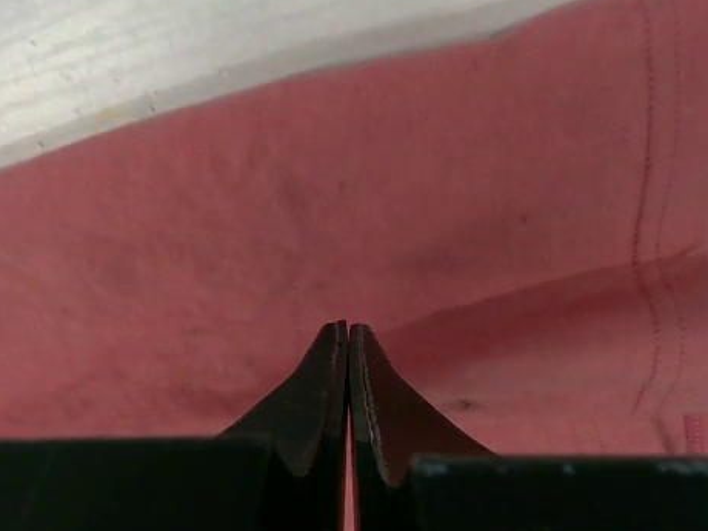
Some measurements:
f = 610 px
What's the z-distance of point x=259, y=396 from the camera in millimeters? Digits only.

196

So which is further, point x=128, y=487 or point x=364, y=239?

point x=364, y=239

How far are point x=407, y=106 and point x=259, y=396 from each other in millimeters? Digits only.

103

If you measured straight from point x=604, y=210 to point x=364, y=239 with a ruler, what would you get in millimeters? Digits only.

65

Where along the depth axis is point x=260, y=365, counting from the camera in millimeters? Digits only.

191

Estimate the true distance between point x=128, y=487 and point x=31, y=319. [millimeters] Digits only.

176

